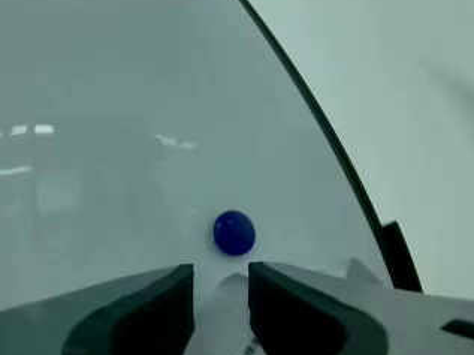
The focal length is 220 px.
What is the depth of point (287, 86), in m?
0.268
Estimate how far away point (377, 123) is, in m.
0.568
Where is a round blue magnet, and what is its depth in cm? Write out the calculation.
Location: (234, 234)
Endpoints: (234, 210), (234, 255)
Apparent span = 255 - 210 = 45 px
Real span ~ 2.9 cm
Distance = focal length * real span / apparent span = 220 * 2.9 / 45 = 14.2 cm
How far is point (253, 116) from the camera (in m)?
0.212
